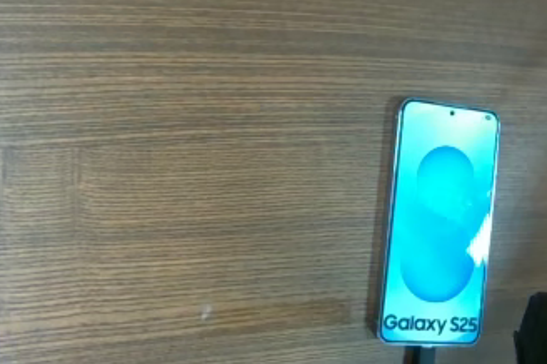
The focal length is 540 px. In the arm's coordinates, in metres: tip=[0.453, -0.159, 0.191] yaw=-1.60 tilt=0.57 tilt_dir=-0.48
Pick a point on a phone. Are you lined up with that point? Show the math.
Phone: at (444, 177)
Going straight down, the gripper lands at: (157, 213)
Offset right in the picture ≈ 0.173 m
Offset up in the picture ≈ 0.019 m
Picture right, in the arm's axes = (cos(yaw), sin(yaw)) = (cos(-1.60), sin(-1.60)) = (-0.029, -1.000)
Picture up, in the arm's axes = (-sin(yaw), cos(yaw)) = (1.000, -0.029)
Move = offset right × picture right + offset up × picture up = 0.173 × (-0.029, -1.000) + 0.019 × (1.000, -0.029) = (0.014, -0.174) m
Target = tip + move = (0.453, -0.159) + (0.014, -0.174) = (0.467, -0.333) m
Distance to move = √(0.014² + (-0.174)²) = 0.175 m
Lined up (within 0.02 m)? 0.175 ≥ 0.02, so no
